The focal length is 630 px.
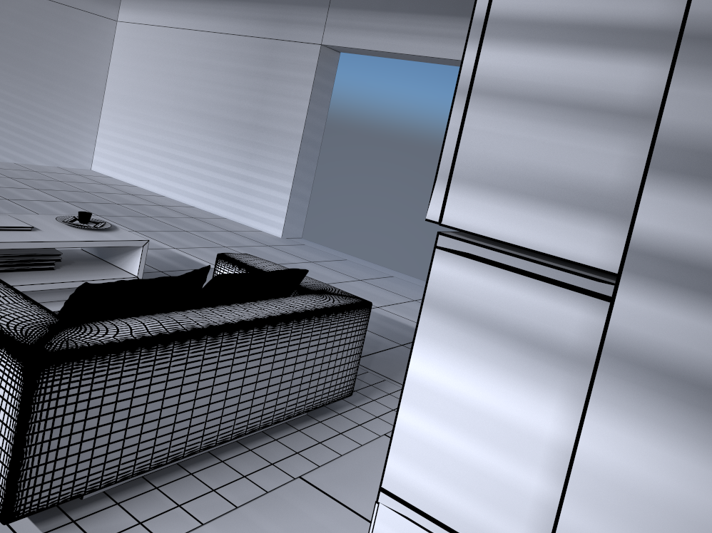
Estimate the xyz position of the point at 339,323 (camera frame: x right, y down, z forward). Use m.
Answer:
(-0.07, 0.25, 2.85)

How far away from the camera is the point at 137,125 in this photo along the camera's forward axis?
28.3ft

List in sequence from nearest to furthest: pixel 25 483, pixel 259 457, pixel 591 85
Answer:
pixel 591 85
pixel 25 483
pixel 259 457

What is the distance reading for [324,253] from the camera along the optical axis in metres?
6.85

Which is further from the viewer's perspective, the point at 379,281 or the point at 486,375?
the point at 379,281

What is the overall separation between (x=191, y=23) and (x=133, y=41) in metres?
1.23

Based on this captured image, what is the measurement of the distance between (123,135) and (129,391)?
764cm

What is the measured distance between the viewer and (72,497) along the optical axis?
1.95 meters

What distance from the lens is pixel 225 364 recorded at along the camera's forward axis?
2.31m

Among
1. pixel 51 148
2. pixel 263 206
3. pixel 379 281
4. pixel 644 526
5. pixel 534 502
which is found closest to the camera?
pixel 644 526

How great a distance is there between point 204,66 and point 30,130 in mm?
2628

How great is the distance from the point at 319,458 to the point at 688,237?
2284mm

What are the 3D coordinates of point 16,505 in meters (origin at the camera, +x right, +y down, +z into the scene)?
(-0.92, 0.65, 1.80)

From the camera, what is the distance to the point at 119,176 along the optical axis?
889cm

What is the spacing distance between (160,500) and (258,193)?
215 inches

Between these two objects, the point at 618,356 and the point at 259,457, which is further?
the point at 259,457

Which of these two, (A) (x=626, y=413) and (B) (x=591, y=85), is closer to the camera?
(A) (x=626, y=413)

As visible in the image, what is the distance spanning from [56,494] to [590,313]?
171 centimetres

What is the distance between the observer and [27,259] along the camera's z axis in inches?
143

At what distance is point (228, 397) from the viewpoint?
7.83 ft

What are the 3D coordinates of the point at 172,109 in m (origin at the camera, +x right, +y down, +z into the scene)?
(-2.45, -2.09, 8.20)

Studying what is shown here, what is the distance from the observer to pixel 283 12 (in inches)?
277

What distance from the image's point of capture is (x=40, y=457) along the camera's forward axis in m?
1.81
